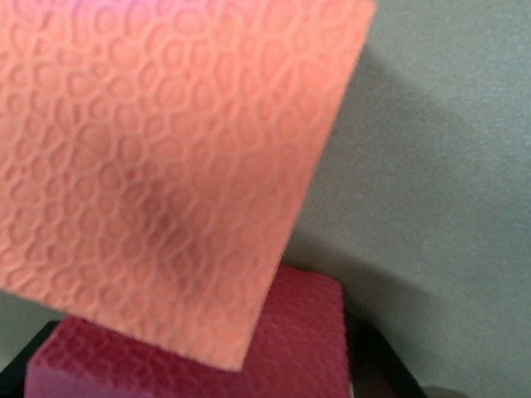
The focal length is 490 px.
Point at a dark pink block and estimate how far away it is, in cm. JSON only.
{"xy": [106, 392], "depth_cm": 8.3}
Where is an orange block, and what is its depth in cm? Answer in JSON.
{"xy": [131, 87], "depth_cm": 6.6}
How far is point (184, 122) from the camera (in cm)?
6.6
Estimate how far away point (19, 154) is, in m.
0.070
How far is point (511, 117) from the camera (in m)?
0.120
